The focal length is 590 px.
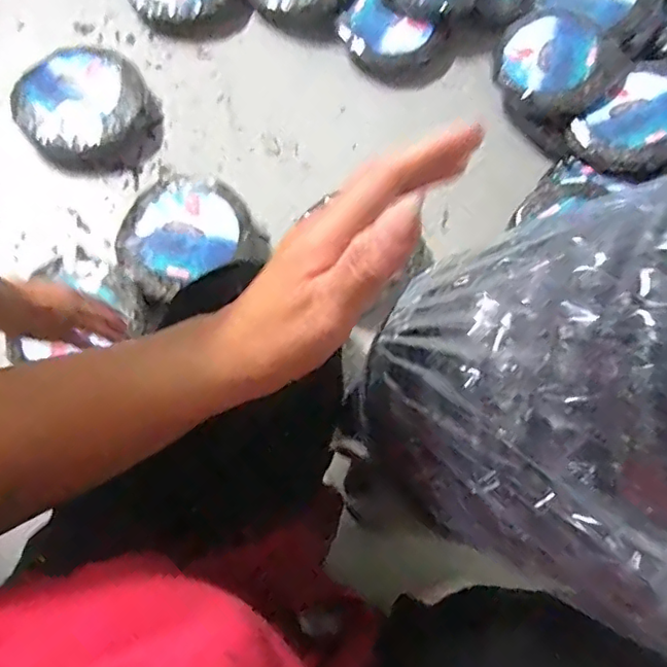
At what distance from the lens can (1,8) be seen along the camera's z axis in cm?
108.7

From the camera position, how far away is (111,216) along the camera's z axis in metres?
0.980

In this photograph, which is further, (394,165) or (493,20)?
(493,20)

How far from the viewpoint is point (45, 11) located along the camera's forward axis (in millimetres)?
1124

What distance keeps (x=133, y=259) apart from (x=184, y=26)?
48.6 cm

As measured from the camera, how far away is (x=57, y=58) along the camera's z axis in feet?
3.348

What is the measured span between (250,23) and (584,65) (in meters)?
0.597

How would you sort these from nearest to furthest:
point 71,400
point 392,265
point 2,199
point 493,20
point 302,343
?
point 392,265, point 302,343, point 71,400, point 2,199, point 493,20

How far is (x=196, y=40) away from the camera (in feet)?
3.547

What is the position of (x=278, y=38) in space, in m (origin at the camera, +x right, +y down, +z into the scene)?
(-0.103, -0.548, 1.090)

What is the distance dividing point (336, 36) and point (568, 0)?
429mm

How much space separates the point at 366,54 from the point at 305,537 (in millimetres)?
876

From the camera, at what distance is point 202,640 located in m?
0.246

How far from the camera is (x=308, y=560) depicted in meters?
0.561

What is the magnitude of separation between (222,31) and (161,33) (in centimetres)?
11.3

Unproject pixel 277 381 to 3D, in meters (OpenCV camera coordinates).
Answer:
(-0.030, 0.026, 0.313)

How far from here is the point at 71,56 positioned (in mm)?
1026

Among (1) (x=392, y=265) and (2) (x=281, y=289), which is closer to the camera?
(1) (x=392, y=265)

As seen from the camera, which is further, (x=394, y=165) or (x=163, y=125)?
(x=163, y=125)

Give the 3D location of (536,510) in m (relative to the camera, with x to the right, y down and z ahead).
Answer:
(0.090, 0.078, 0.259)

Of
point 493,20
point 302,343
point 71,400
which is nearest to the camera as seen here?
point 302,343

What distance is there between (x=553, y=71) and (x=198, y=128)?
62.0cm

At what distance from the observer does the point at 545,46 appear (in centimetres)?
100.4
